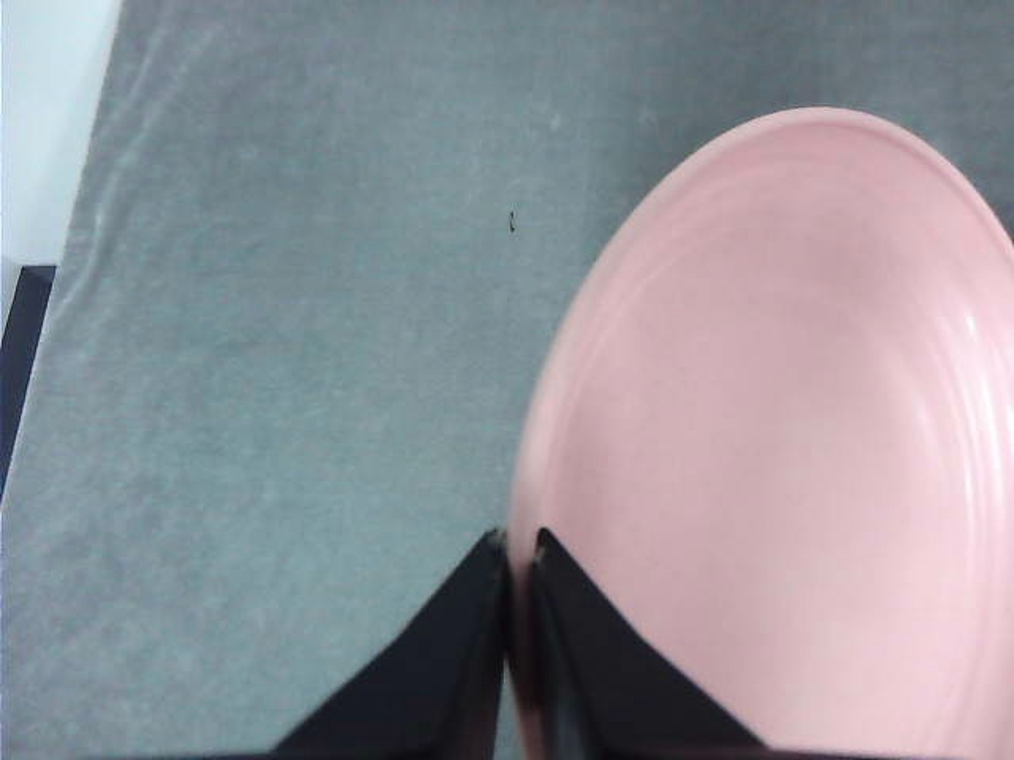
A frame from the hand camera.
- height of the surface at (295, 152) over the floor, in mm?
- 0 mm
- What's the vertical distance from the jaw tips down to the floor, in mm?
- 329 mm
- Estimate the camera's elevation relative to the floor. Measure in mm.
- 454 mm
